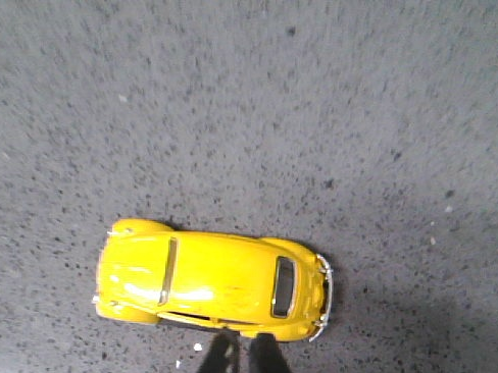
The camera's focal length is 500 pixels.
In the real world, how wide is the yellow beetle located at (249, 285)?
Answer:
4.2 centimeters
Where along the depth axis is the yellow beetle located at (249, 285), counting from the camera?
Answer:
21.2 centimeters
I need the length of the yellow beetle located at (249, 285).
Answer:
10.9 centimeters
